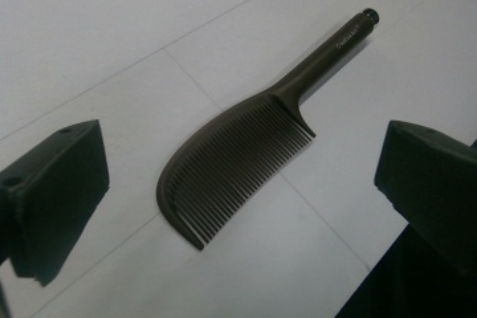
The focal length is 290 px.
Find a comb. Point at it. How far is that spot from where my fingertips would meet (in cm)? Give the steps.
Where the fingertips would meet: pixel (236, 146), depth ≈ 10.8 cm
Comb: pixel (235, 167), depth ≈ 18.0 cm
Forward = object depth - fingertip depth = 18.0 - 10.8 = 7.2 cm
Right of the fingertips ≈ 0.2 cm
Down from the fingertips ≈ 1.0 cm
Total distance = √(forward² + right² + down²) = √(7.2² + 0.2² + 1.0²) = 7.3 cm
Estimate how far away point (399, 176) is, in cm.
8.4
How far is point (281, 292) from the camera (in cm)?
16.1
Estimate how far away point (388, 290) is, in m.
0.169
